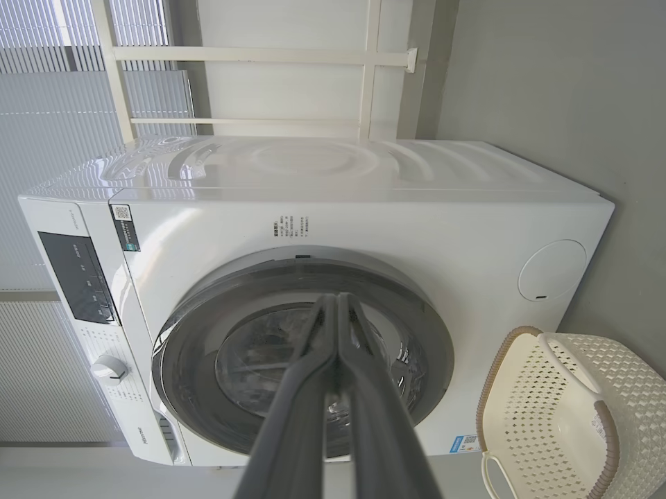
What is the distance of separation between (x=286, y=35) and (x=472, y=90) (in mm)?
548

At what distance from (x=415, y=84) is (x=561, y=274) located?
76.1 cm

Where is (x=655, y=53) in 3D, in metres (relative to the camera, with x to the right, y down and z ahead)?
(0.398, -0.242, 0.407)

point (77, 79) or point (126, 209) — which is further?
point (77, 79)

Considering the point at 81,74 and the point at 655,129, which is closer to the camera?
the point at 655,129

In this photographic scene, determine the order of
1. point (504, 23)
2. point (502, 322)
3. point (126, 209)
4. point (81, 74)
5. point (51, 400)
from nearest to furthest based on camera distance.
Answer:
point (126, 209) < point (502, 322) < point (504, 23) < point (81, 74) < point (51, 400)

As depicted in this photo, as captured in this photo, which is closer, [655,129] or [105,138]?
[655,129]

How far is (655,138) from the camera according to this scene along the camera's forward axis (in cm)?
41.5

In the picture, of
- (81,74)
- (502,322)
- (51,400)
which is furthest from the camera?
(51,400)

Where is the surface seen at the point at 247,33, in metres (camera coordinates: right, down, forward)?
(-0.248, -0.624, 0.964)

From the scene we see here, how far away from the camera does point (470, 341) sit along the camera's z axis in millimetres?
522

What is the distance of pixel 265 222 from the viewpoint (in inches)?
16.19

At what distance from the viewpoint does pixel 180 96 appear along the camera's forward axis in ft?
3.389

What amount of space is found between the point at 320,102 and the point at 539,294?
85.4 cm

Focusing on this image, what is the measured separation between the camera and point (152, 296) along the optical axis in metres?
0.441

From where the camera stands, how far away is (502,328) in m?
0.515

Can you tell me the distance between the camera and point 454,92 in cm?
94.2

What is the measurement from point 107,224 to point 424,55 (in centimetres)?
92.1

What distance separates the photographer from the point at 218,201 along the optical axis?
397 millimetres

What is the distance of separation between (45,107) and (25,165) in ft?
0.707

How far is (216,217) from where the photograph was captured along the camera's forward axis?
403mm

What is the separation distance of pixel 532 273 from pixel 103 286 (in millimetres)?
571

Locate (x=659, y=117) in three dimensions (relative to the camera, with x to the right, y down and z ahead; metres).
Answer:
(0.401, -0.163, 0.409)
